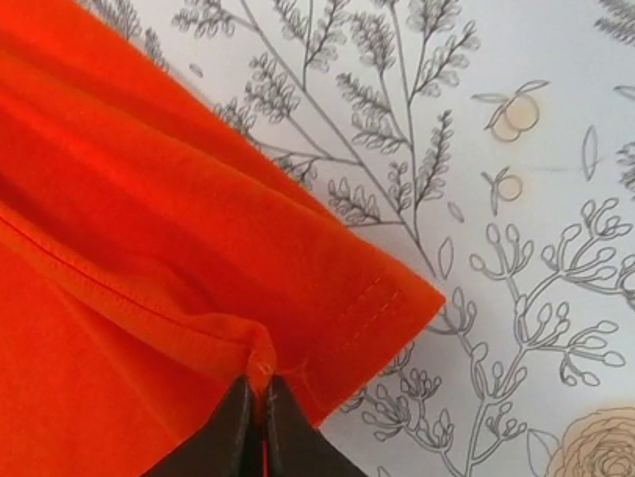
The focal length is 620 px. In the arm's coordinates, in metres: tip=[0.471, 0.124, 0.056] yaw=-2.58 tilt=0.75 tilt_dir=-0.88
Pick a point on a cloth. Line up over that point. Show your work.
Cloth: at (30, 257)
Going straight down, the gripper lands at: (273, 362)
Error right in the image: about -0.074 m
Error up in the image: about 0.030 m
Image right, in the arm's axes = (cos(yaw), sin(yaw)) = (cos(-2.58), sin(-2.58)) = (-0.846, -0.533)
Image up, in the arm's axes = (-sin(yaw), cos(yaw)) = (0.533, -0.846)
Move = error right * image right + error up * image up = -0.074 * (-0.846, -0.533) + 0.030 * (0.533, -0.846) = (0.079, 0.014) m
Target = tip + move = (0.471, 0.124) + (0.079, 0.014) = (0.550, 0.138) m
Length of the move = sqrt(0.079^2 + 0.014^2) = 0.080 m
Lined up before moving (within 0.02 m)? 0.080 >= 0.02, so no
